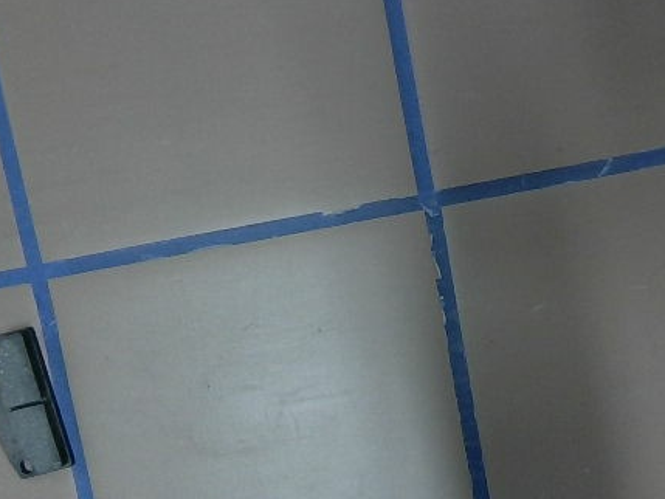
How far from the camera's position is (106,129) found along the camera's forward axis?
43.9cm

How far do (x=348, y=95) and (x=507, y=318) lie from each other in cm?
16.2

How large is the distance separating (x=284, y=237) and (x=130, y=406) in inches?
5.55

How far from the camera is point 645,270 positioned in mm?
410

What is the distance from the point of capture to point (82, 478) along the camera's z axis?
45.2cm

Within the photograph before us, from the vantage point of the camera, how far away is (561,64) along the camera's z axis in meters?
0.409

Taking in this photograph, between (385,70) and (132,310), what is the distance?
0.208 metres

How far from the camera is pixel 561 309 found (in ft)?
1.367

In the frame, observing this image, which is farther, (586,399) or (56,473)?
(56,473)

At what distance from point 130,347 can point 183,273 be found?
0.185ft

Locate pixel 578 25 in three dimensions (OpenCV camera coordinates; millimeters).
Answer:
(141, -128, 407)

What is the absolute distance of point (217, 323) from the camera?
0.438 meters

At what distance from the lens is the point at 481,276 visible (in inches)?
16.56

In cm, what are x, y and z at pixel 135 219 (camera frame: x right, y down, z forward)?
(-11.7, -1.8, 44.0)

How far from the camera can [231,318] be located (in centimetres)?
43.7

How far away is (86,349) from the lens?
44.8cm

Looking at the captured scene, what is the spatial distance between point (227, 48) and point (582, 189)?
0.730 feet

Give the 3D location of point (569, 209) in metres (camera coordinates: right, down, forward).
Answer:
(0.139, -0.023, 0.413)

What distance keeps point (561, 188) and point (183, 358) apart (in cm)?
24.8

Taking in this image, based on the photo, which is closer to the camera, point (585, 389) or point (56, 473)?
point (585, 389)
